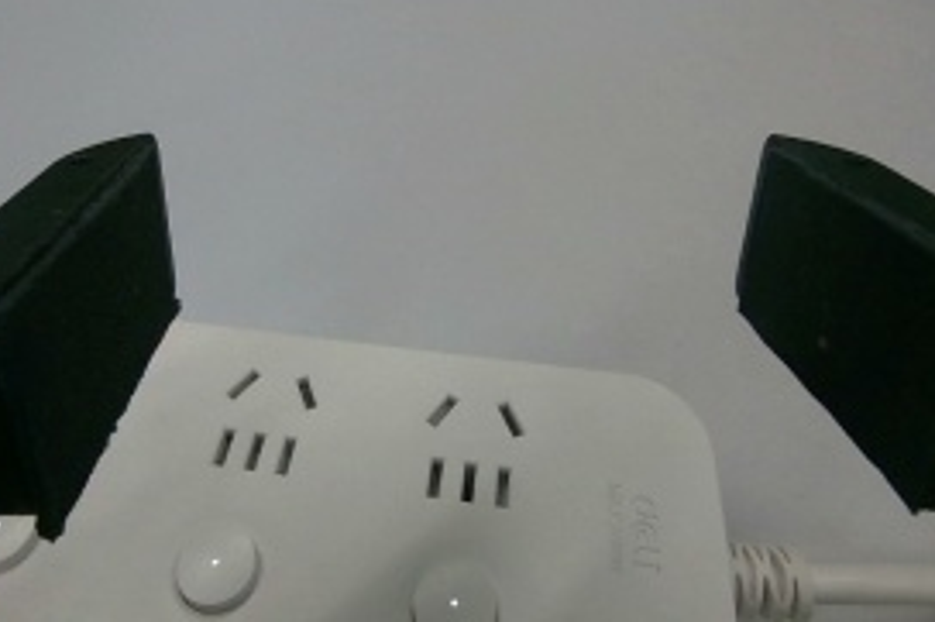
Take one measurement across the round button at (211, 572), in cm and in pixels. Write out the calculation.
True size ≈ 1.5 cm
Edges: (177, 572), (259, 572)
Size in pixels = 259 − 177 = 82 px
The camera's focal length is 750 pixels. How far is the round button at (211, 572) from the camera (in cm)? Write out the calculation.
Distance = focal length × true size ÷ size in pixels = 750 × 1.5 ÷ 82 = 13.7 cm
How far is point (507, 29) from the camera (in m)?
0.307
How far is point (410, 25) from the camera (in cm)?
31.3
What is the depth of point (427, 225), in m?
0.232
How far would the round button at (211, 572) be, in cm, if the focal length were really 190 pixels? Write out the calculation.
Distance = focal length × true size ÷ size in pixels = 190 × 1.5 ÷ 82 = 3.5 cm
